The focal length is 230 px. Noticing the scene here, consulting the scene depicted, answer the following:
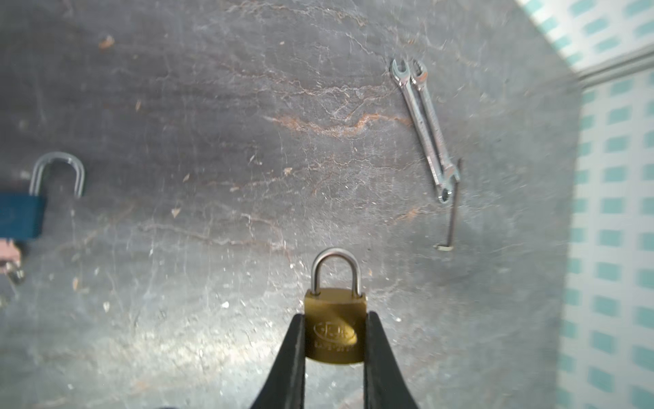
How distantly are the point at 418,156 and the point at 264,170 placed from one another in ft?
0.60

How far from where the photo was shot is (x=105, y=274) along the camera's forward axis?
0.487 feet

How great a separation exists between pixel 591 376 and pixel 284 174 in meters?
0.65

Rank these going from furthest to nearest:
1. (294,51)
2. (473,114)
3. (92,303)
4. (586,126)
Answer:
1. (586,126)
2. (473,114)
3. (294,51)
4. (92,303)

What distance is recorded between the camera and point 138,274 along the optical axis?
6.14 inches

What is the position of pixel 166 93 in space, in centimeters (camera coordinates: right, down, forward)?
(-11.9, -7.0, 16.5)

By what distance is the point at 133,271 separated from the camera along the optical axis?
0.15 meters

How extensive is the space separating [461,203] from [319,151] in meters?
0.21

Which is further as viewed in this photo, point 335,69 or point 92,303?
point 335,69

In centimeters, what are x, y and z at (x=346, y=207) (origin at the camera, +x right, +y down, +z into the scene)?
(1.5, 0.9, 22.8)

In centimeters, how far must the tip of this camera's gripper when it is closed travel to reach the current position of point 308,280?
11.9

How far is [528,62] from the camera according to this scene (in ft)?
1.28

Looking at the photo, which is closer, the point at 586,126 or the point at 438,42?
the point at 438,42

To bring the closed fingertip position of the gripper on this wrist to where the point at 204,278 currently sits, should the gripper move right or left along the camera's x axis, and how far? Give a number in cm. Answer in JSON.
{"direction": "left", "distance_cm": 9.5}

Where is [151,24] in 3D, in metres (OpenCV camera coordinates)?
(-0.127, -0.114, 0.161)

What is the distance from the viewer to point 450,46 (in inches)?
11.86

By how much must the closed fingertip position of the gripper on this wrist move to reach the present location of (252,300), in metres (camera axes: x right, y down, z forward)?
(-0.064, 0.028, 0.094)

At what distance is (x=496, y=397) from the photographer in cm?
33.6

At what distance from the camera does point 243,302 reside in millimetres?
185

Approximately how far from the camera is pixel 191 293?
0.17 metres

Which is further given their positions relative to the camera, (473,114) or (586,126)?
(586,126)

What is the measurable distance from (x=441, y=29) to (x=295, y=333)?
36.2cm

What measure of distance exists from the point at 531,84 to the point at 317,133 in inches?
16.57

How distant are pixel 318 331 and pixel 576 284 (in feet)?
2.12

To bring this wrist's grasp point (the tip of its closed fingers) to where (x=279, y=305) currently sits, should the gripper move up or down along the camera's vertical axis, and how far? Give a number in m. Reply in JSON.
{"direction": "down", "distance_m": 0.036}

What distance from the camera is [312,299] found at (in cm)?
8.9

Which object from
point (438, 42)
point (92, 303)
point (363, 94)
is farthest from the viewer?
point (438, 42)
